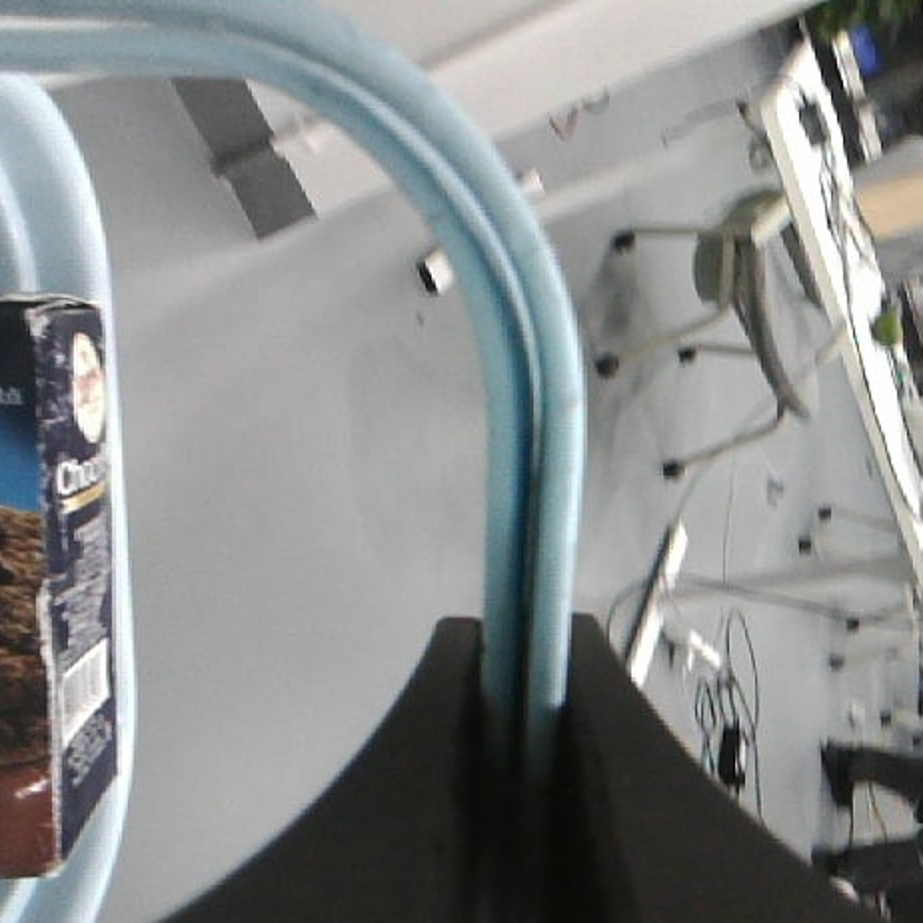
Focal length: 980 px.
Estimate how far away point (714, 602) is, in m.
2.743
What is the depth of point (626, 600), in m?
2.260
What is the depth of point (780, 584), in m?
2.618
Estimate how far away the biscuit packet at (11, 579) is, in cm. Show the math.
True size: about 12.4 cm
Opposite edges: (11, 298), (11, 876)
Apparent size = 876 - 298 = 578 px
Depth = focal length * true size / apparent size = 980 * 12.4 / 578 = 21.0 cm
